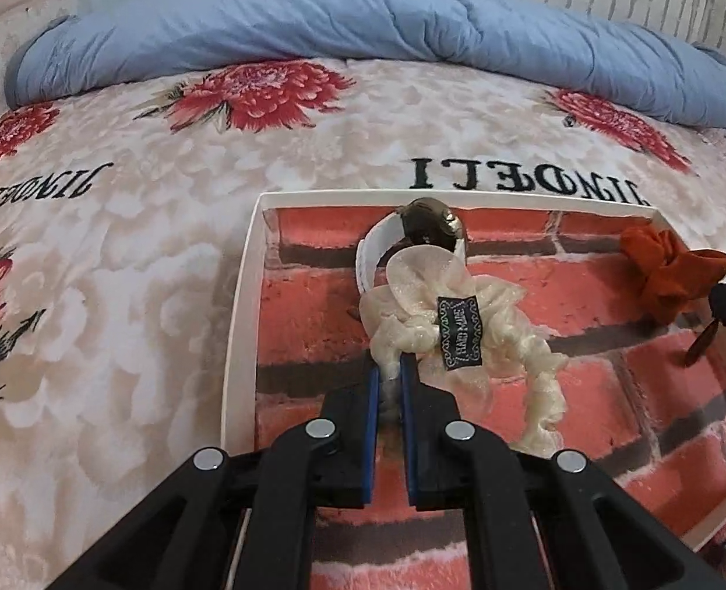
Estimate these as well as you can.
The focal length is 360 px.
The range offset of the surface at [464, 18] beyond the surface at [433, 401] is fourteen inches.
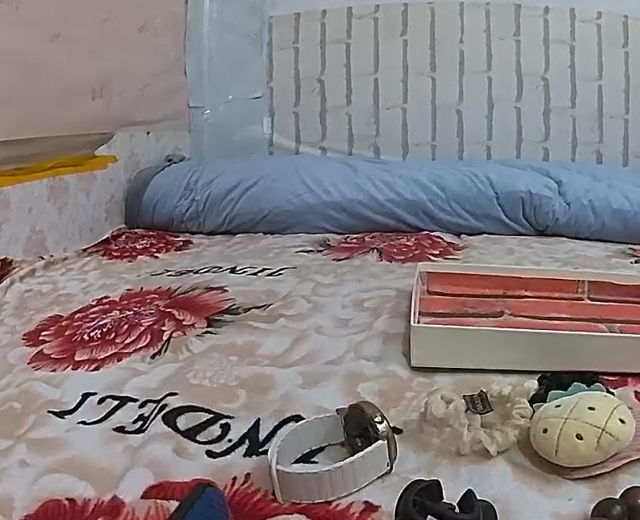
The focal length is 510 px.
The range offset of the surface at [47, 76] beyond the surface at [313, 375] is twenty-one inches.
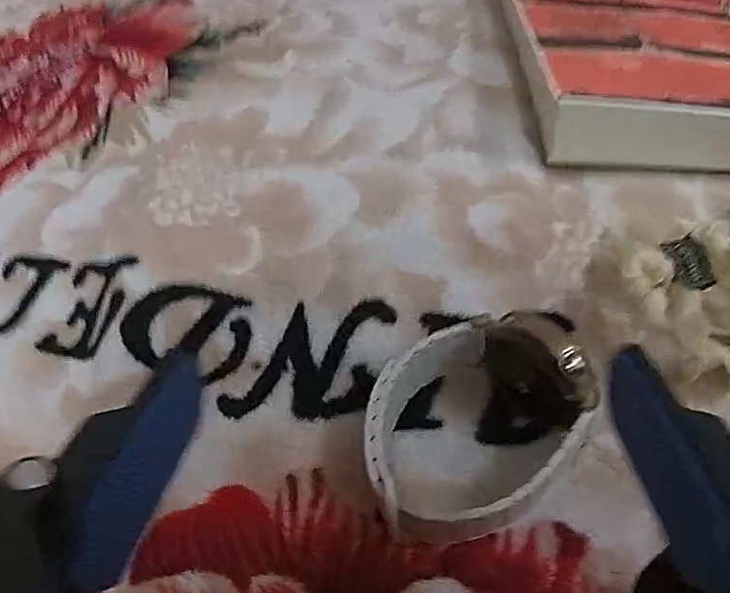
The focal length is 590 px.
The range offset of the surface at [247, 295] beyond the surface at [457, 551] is three inches.
